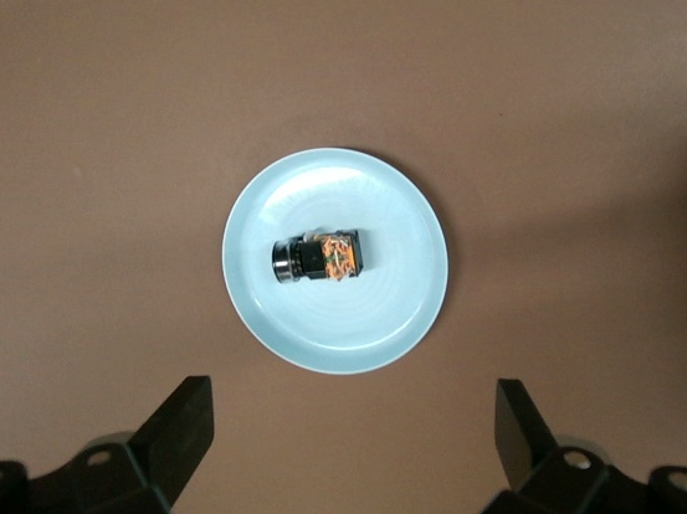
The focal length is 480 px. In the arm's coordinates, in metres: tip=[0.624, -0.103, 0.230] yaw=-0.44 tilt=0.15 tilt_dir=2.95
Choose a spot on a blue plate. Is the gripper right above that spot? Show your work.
Blue plate: at (350, 325)
Spot straight below the gripper: (413, 264)
Offset right in the picture: about -0.054 m
Offset up in the picture: about -0.055 m
Picture right, in the arm's axes = (cos(yaw), sin(yaw)) = (cos(-0.44), sin(-0.44)) = (0.905, -0.426)
Picture up, in the arm's axes = (-sin(yaw), cos(yaw)) = (0.426, 0.905)
Move = offset right * picture right + offset up * picture up = -0.054 * (0.905, -0.426) + (-0.055) * (0.426, 0.905) = (-0.072, -0.027) m
Target = tip + move = (0.624, -0.103) + (-0.072, -0.027) = (0.552, -0.130) m
Distance to move = sqrt((-0.072)^2 + (-0.027)^2) = 0.077 m
Lined up (within 0.02 m)? 0.077 >= 0.02, so no
